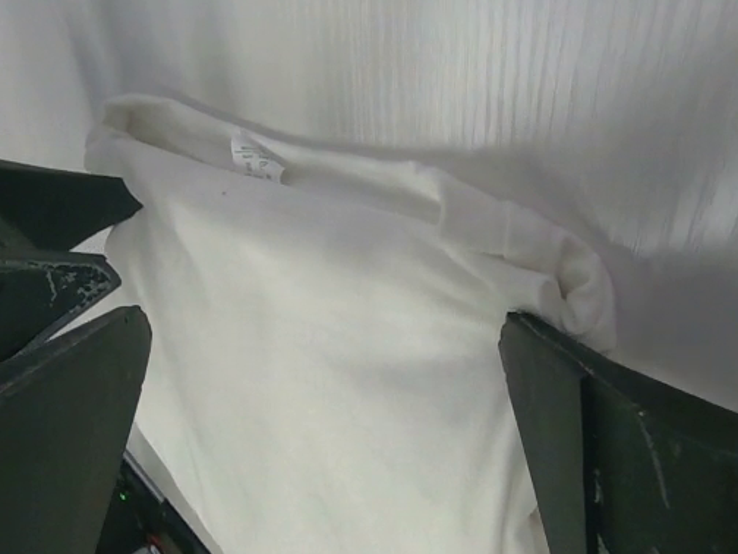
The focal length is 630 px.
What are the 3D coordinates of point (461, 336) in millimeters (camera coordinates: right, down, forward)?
(24, 15, 163)

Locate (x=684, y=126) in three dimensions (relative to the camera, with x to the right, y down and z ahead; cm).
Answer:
(5.5, -2.6, 11.0)

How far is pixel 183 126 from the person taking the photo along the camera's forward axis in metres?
0.24

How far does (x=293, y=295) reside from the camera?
0.21 m

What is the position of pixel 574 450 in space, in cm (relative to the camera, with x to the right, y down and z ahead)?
(3.6, 3.0, 11.2)

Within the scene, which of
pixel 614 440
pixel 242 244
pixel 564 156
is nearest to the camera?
pixel 614 440

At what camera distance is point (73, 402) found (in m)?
0.11

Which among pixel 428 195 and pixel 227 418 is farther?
pixel 227 418

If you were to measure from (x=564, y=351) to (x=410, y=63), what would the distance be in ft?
0.25

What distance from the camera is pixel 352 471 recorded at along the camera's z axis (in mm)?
235

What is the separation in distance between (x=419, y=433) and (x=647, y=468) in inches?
4.45

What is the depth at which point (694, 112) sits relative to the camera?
0.11 m

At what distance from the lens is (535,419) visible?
137 mm

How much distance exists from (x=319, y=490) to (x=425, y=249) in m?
0.14

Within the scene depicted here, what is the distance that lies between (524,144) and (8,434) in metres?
0.11

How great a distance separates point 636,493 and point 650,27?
76 mm

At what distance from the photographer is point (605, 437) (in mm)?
98

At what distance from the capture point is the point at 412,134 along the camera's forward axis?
0.516ft

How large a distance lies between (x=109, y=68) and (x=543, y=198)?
22.9cm

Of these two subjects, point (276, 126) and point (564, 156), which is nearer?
point (564, 156)

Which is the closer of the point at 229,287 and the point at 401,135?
the point at 401,135

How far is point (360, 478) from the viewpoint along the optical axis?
23.1cm

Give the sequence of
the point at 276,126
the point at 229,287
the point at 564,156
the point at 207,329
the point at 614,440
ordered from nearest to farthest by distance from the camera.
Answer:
the point at 614,440, the point at 564,156, the point at 276,126, the point at 229,287, the point at 207,329
